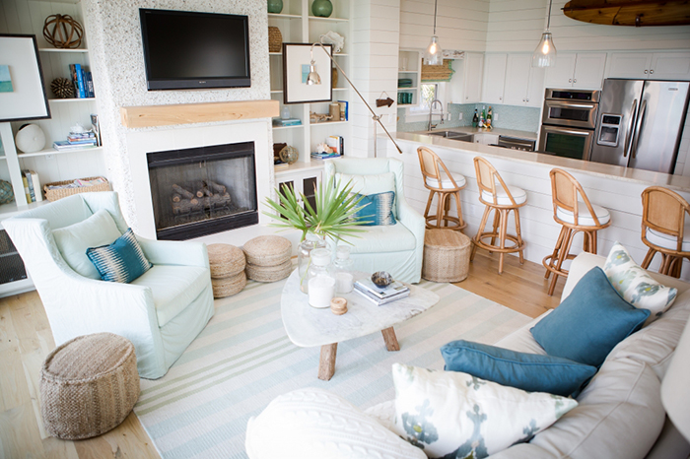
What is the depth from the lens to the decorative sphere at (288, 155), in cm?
512.1
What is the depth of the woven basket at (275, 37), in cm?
464.1
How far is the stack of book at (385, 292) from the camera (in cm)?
262.1
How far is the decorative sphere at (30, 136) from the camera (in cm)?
356.1
